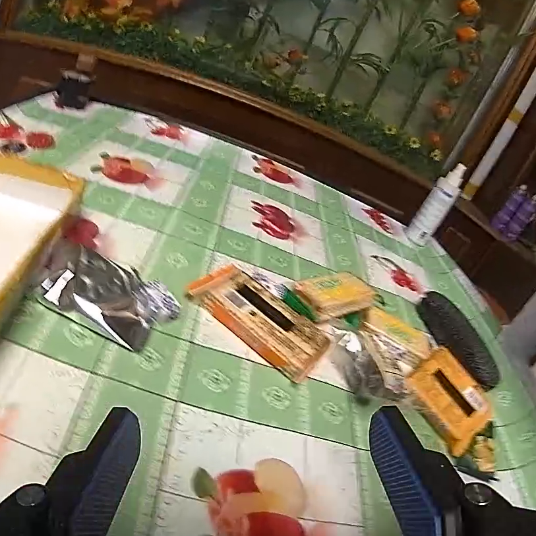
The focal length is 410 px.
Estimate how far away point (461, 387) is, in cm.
35.8
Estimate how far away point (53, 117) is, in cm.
52.0
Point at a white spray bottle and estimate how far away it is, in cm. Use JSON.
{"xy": [436, 204], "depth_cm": 66.2}
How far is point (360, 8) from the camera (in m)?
1.07
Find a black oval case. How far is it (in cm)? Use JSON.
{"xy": [459, 339], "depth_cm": 43.0}
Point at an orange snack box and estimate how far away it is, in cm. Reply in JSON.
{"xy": [268, 322], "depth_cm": 33.2}
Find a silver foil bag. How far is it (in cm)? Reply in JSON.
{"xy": [106, 296], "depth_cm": 27.9}
